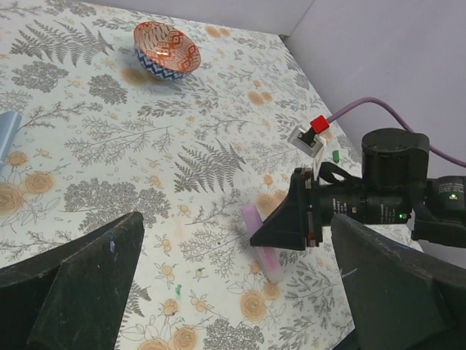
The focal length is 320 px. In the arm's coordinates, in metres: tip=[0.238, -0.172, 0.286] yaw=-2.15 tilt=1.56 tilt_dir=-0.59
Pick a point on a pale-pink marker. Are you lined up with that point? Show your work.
Pale-pink marker: pixel (266, 253)
Going straight down, the gripper lands at: (106, 338)
Error right in the picture ≈ 0.191 m
Error up in the picture ≈ 0.134 m
Picture right, in the arm's axes = (cos(yaw), sin(yaw)) = (cos(-2.15), sin(-2.15)) = (-0.547, -0.837)
Picture up, in the arm's axes = (-sin(yaw), cos(yaw)) = (0.837, -0.547)
Move = error right × picture right + error up × picture up = 0.191 × (-0.547, -0.837) + 0.134 × (0.837, -0.547) = (0.008, -0.233) m
Target = tip + move = (0.238, -0.172) + (0.008, -0.233) = (0.246, -0.405) m
Distance to move = √(0.008² + (-0.233)²) = 0.233 m
Lined up (within 0.02 m)? 0.233 ≥ 0.02, so no
